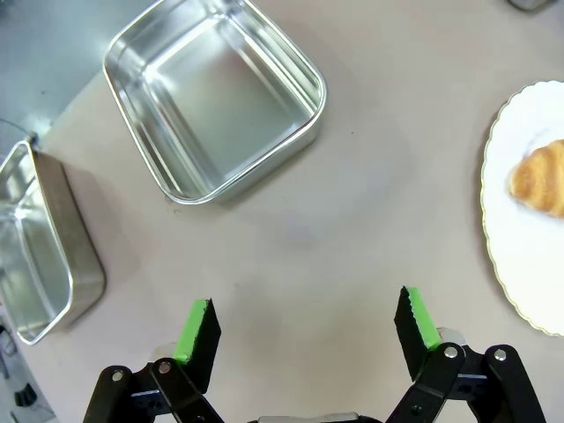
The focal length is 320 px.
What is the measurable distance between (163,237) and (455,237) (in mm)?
236

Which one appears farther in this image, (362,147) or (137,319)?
(137,319)

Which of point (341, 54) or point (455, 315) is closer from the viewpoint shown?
point (455, 315)

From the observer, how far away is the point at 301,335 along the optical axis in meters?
0.23

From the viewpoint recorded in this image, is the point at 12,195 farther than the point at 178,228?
Yes

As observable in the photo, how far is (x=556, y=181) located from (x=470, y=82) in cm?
11.1

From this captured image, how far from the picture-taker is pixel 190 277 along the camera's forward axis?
254mm

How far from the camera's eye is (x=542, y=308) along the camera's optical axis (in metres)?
0.19

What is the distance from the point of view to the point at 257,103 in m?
0.25

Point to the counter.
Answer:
(352, 220)

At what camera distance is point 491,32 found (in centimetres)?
21.9

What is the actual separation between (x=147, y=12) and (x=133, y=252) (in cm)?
21.4

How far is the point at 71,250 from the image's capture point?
0.23 m

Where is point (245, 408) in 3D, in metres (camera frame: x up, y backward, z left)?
(-0.163, -0.237, 0.032)

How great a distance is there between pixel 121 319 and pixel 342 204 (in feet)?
0.74

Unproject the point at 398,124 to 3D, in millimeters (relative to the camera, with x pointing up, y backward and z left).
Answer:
(72, -232, -91)

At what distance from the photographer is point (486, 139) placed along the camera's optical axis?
0.22m

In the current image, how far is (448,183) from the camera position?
22.2 centimetres
